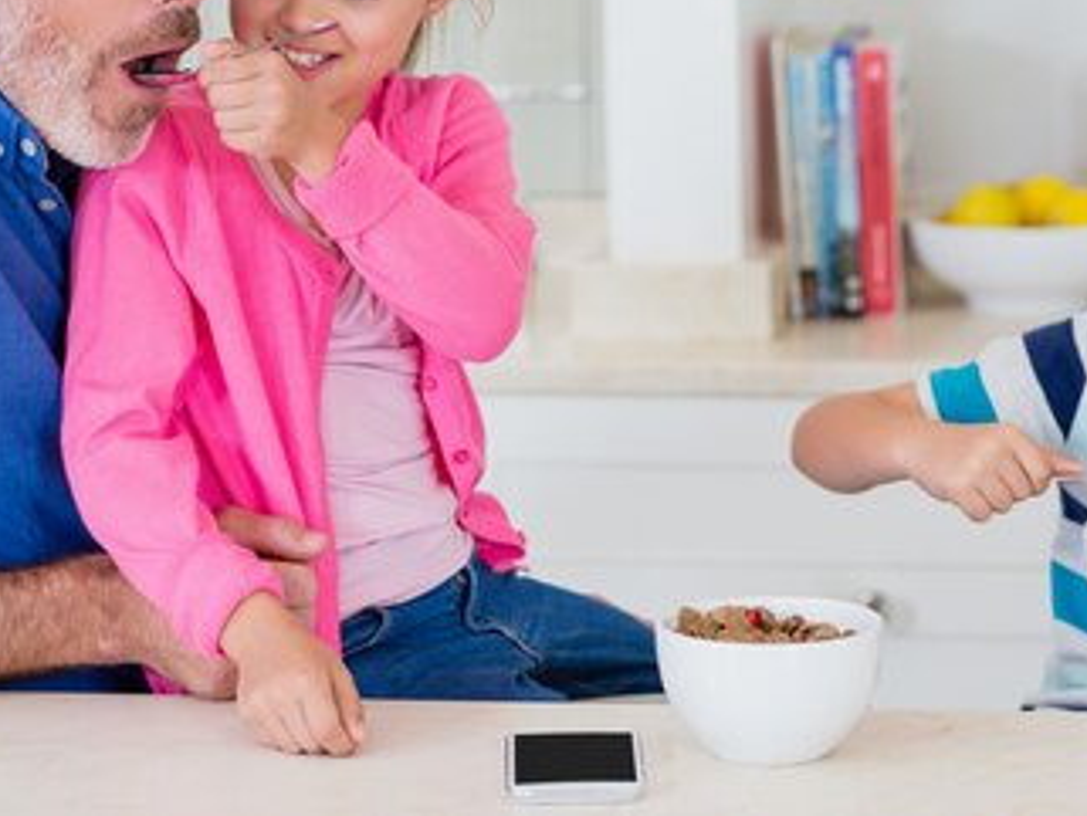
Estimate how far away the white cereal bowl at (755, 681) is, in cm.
164.4
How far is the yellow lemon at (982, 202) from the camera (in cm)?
340.4
